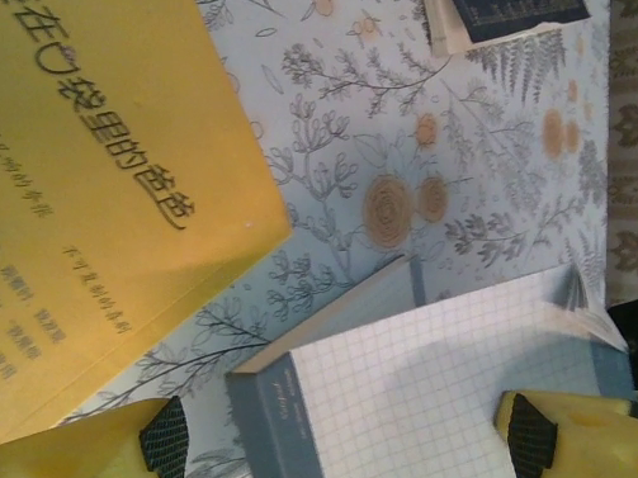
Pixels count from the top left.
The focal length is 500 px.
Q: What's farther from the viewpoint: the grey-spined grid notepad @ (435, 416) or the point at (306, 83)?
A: The point at (306, 83)
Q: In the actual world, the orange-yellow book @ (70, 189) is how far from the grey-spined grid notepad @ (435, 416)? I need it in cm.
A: 13.2 cm
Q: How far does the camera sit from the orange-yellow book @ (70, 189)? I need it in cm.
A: 14.1 cm
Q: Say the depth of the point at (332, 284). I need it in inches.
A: 9.2 in
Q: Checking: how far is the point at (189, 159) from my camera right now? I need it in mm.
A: 164 mm
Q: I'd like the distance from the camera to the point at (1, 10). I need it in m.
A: 0.127 m
